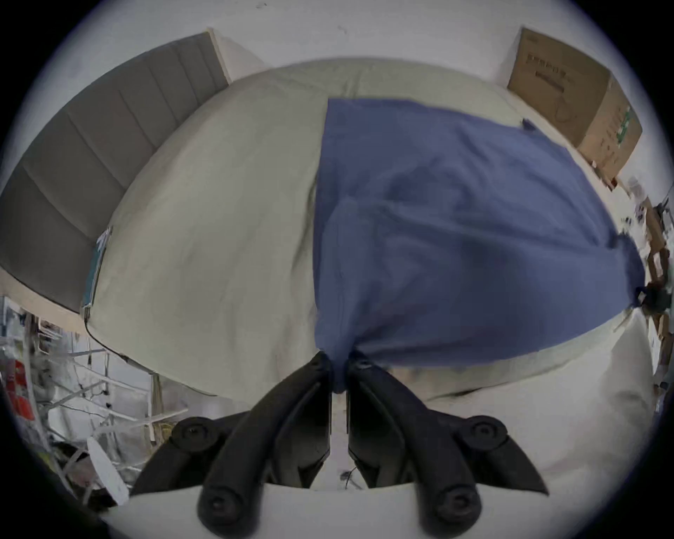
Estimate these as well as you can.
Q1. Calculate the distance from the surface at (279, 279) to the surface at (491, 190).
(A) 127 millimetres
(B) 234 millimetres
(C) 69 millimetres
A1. (B)

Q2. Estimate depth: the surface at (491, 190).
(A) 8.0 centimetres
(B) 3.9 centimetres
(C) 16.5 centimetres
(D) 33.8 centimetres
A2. (C)

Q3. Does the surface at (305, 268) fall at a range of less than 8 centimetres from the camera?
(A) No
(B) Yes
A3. (A)

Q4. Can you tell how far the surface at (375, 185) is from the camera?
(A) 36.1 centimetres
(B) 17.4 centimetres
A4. (B)

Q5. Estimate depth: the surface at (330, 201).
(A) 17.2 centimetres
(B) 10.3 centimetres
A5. (A)

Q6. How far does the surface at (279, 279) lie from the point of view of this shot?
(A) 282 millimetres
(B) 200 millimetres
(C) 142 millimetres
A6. (C)

